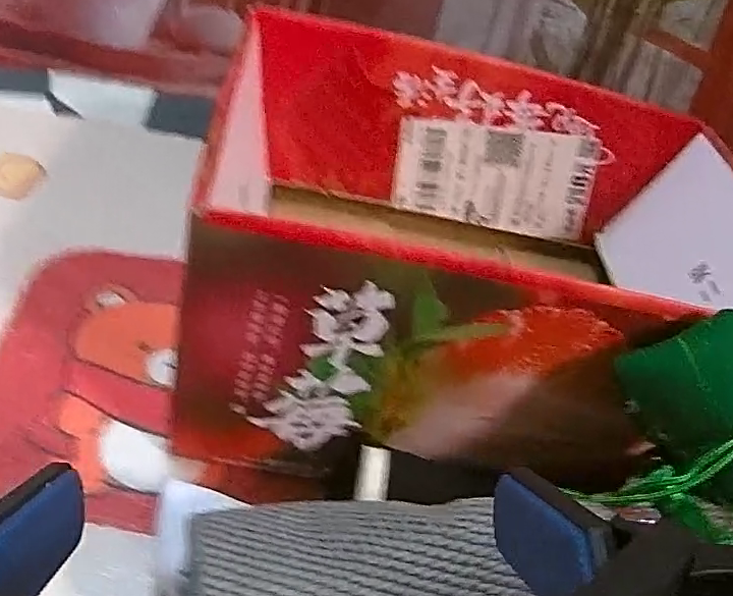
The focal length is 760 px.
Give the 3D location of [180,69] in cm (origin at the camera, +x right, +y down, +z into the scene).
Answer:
(-17.6, -22.0, 70.3)

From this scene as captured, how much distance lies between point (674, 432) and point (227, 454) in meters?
0.178

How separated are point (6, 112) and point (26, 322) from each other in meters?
0.230

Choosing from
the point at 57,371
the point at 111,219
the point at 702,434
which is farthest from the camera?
the point at 111,219

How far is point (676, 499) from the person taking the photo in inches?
10.02

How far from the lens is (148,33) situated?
2.221 ft

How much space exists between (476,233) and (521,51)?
0.954 ft

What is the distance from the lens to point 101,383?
333 millimetres

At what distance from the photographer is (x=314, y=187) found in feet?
1.556

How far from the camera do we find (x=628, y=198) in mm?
485

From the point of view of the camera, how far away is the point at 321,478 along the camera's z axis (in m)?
0.320

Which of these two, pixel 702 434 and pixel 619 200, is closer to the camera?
pixel 702 434

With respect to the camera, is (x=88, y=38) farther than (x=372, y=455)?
Yes

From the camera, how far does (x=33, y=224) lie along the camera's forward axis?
1.336ft

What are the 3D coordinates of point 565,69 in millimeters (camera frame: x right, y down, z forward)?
(196, -219, 706)

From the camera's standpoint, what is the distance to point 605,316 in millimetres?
265

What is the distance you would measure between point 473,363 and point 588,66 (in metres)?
0.526

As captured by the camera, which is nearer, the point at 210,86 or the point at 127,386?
the point at 127,386

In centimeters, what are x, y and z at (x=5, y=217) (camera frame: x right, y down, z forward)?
(-20.7, -4.7, 40.7)

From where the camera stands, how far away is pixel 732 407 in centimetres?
24.4

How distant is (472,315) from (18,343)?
8.41 inches

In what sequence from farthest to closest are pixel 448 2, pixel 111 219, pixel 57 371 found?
1. pixel 448 2
2. pixel 111 219
3. pixel 57 371

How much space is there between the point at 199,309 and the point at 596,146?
0.992 ft
